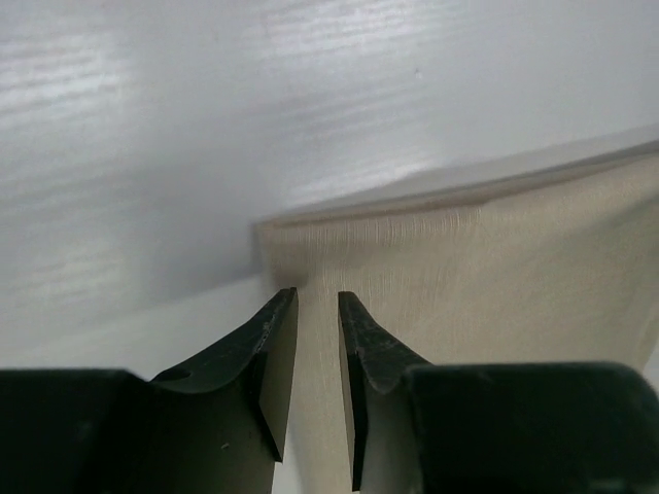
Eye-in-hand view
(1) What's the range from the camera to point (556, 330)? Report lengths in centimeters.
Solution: around 23.4 centimeters
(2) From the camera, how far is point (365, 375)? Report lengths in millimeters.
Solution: around 72 millimeters
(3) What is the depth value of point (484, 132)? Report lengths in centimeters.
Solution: around 16.4 centimeters
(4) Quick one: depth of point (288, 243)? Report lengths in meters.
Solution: around 0.154 meters
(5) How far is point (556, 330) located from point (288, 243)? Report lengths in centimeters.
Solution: around 17.5 centimeters
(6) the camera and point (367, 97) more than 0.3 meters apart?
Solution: no
